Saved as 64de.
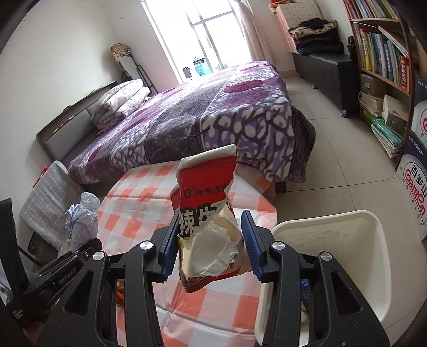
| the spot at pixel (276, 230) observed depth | 0.252 m |
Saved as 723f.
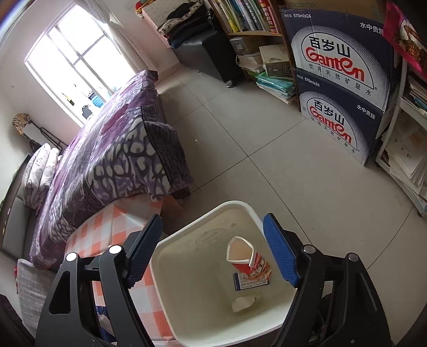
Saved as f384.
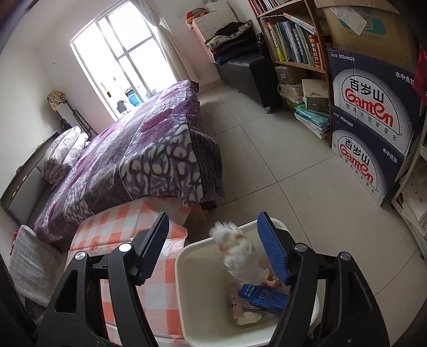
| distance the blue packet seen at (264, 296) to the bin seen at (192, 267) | 0.214 m |
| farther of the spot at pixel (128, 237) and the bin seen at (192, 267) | the spot at pixel (128, 237) |
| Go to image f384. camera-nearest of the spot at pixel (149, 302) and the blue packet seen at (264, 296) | the spot at pixel (149, 302) |
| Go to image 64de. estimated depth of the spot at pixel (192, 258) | 0.085 m |
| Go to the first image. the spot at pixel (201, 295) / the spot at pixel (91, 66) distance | 2.750 m |
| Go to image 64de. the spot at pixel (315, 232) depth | 0.249 m |
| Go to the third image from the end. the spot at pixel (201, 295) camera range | 0.210 m |
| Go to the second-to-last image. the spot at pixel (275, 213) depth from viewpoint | 0.482 m |
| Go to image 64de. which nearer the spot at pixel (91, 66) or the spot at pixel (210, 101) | the spot at pixel (210, 101) |
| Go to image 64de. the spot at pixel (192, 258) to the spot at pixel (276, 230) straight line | 0.210 m |
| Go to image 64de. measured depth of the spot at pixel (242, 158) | 0.480 m |
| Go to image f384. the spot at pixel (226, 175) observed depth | 0.796 m |
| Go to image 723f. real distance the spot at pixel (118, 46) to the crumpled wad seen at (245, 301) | 2.555 m |
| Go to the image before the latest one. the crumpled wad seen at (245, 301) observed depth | 0.309 m |
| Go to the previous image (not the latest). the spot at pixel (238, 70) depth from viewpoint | 0.890 m |
